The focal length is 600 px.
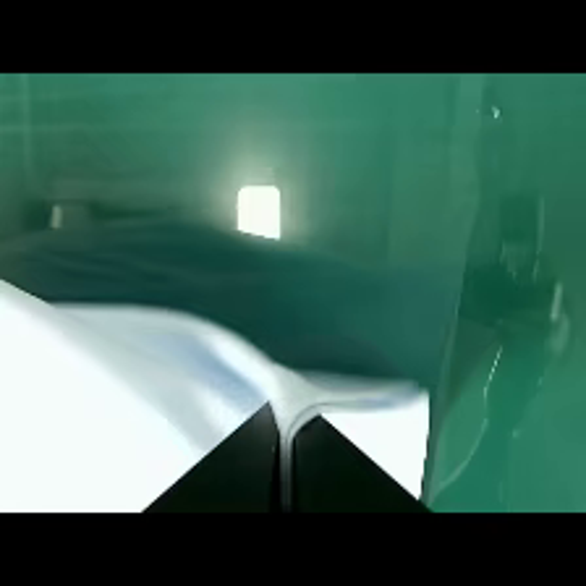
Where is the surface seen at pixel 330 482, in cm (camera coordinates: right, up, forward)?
(1.5, -3.0, 11.4)

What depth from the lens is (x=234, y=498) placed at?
0.358ft

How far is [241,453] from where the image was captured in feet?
0.419

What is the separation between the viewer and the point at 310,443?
0.134 metres

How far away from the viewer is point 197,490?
0.112 m

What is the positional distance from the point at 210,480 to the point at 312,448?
0.026 meters

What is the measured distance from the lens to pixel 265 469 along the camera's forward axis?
124 millimetres

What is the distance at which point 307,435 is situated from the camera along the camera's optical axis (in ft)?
0.454

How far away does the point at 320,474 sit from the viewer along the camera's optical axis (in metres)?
0.119

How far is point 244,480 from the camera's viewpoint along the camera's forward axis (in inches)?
4.59

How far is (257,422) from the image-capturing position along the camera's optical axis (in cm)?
14.7

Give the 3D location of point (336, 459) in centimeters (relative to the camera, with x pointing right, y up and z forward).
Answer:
(1.7, -2.8, 12.4)

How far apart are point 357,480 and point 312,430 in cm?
2.8

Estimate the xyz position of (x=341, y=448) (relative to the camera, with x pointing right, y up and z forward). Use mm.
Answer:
(19, -27, 130)
